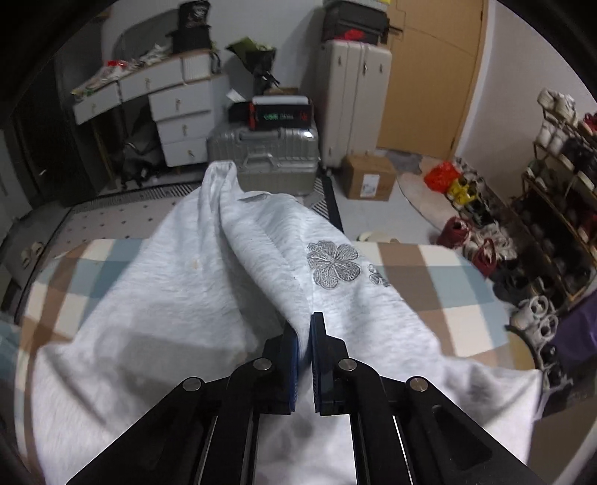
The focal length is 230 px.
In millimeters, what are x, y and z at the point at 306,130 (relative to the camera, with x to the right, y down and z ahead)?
(-1, -490, 781)

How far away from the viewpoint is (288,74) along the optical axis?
1.039 meters

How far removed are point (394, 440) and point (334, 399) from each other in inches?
1.07

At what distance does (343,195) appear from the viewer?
1.059m

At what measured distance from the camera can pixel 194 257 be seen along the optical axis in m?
0.176

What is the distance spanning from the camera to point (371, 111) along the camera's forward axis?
0.859 metres

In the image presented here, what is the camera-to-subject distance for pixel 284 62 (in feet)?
3.203

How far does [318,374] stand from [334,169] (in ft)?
3.804

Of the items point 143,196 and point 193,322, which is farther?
point 143,196

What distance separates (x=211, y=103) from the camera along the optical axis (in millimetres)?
811

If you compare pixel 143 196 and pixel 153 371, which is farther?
pixel 143 196

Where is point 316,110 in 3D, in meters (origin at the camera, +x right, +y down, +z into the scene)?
(0.052, -0.758, 1.000)

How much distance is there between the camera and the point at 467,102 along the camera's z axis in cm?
109.8

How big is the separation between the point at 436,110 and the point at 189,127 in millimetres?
1609

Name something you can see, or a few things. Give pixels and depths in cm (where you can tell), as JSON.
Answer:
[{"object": "embroidered flower", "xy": [333, 264], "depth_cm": 16.9}, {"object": "shoe rack", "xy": [560, 209]}, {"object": "silver suitcase", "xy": [269, 157], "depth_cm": 83.9}, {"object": "sweatshirt", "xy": [179, 299], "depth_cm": 15.0}, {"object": "white suitcase", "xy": [355, 101], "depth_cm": 82.1}, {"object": "cardboard box", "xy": [369, 177], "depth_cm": 96.6}]

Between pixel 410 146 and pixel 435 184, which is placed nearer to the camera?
pixel 435 184

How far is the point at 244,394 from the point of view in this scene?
62 mm

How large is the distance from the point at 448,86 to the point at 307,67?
100.3cm
